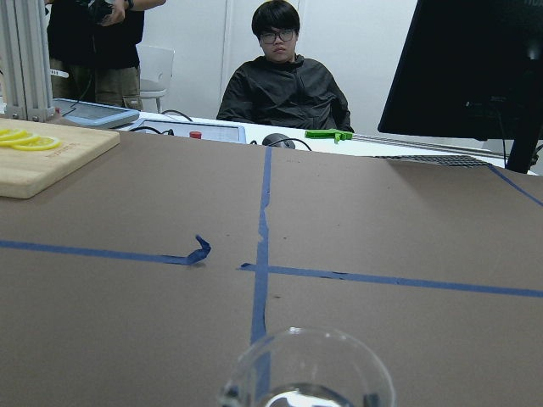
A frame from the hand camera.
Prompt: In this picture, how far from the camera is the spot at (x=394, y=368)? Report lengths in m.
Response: 0.241 metres.

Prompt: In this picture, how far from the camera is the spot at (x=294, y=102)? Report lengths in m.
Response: 1.675 metres.

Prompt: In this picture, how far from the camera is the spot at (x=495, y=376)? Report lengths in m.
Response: 0.243 metres.

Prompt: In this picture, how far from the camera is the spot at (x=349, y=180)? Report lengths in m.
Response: 0.572 metres.

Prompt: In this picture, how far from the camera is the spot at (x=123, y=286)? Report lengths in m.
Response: 0.284 metres.

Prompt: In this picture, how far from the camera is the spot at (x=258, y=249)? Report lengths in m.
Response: 0.356 metres.

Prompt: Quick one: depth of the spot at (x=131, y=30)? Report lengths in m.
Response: 1.604 metres.

